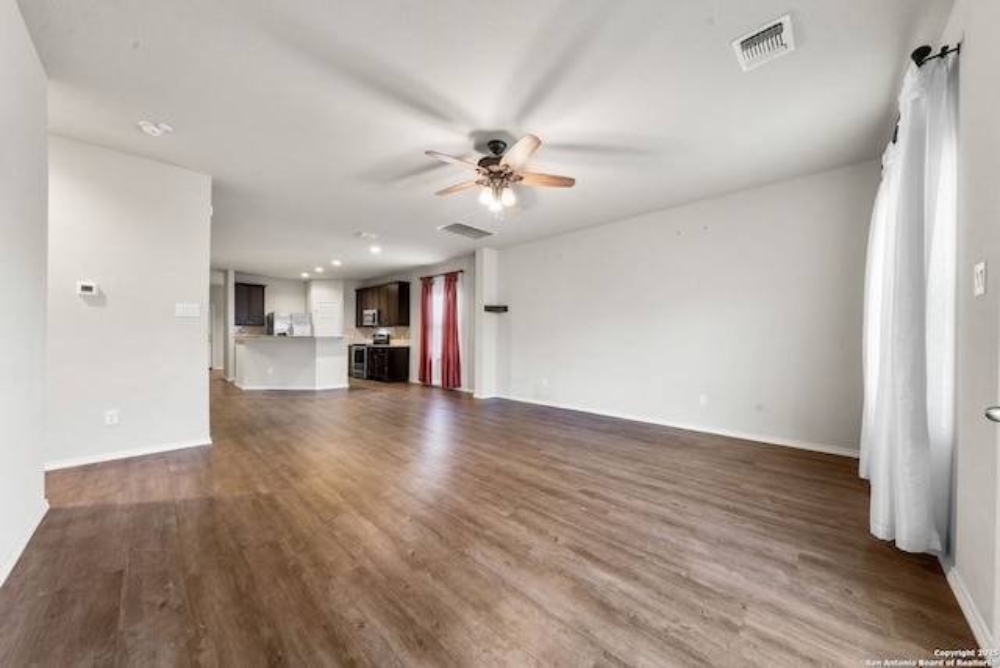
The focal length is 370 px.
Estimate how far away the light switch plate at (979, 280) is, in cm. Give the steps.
Edge pixels: (980, 262), (979, 296)
True size ≈ 12.7 cm
Size in pixels = sqrt((980 - 979)^2 + (296 - 262)^2) = 34 px
Depth = focal length * true size / size in pixels = 370 * 12.7 / 34 = 138.2 cm
